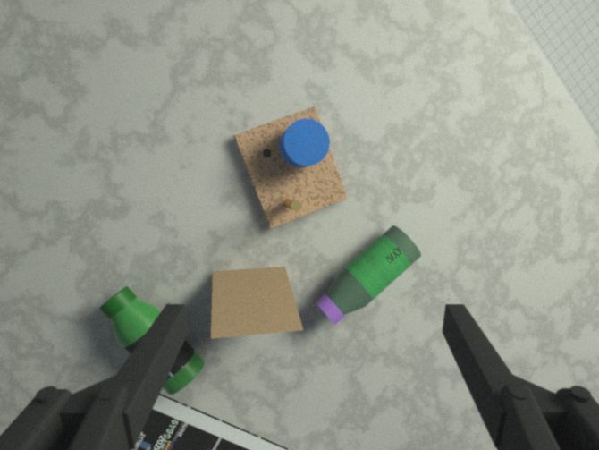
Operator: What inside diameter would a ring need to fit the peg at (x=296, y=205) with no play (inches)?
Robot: About 0.4 inches
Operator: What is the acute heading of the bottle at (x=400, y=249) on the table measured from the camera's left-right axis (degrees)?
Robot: About 40°
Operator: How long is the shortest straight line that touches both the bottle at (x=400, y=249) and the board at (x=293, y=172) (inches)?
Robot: About 2.0 inches
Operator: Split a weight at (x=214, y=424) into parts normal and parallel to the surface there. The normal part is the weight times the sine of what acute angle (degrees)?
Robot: About 1°
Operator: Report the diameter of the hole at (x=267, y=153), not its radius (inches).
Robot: About 0.3 inches
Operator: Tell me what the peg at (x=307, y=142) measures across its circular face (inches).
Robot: About 1.6 inches
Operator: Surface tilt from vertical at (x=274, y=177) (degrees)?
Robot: About 90°
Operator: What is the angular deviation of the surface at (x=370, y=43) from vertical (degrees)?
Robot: About 90°
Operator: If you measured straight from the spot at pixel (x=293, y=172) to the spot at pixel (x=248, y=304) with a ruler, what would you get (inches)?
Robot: About 5.4 inches
